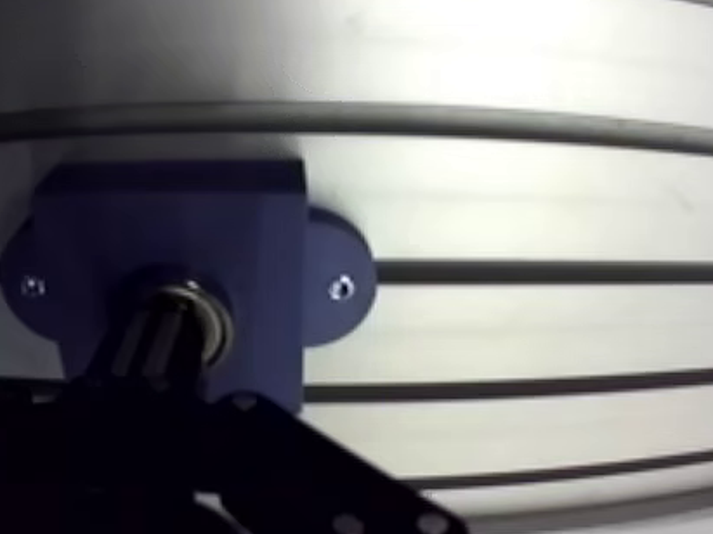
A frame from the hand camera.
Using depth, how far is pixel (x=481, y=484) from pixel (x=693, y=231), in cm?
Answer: 13.6 cm
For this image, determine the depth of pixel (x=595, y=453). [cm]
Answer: 26.7 cm
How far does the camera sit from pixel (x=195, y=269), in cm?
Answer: 17.6 cm
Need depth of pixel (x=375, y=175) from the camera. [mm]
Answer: 196 mm
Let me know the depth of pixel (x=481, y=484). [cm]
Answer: 27.2 cm
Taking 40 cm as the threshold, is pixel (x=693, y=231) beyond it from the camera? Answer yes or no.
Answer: no
